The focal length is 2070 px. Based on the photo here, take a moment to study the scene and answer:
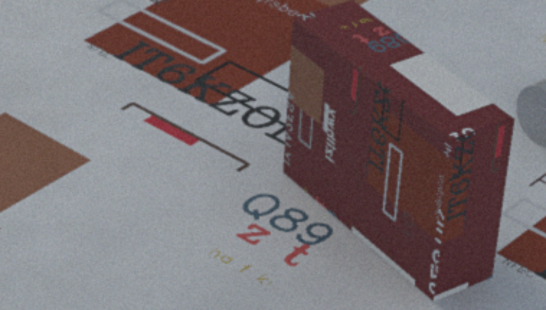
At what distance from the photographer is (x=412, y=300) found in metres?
0.767

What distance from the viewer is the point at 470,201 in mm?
748

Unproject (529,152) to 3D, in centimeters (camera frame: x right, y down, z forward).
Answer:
(10.5, -0.1, 85.3)

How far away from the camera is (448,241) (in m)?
0.753

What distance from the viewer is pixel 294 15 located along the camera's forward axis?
935 millimetres

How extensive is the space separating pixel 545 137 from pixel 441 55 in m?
0.080

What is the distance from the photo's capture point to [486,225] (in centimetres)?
76.1

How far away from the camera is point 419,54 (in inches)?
30.38

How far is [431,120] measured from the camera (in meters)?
0.735

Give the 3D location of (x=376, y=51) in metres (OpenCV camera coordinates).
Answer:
(0.039, -0.039, 0.772)

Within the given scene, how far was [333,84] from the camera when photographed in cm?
78.0
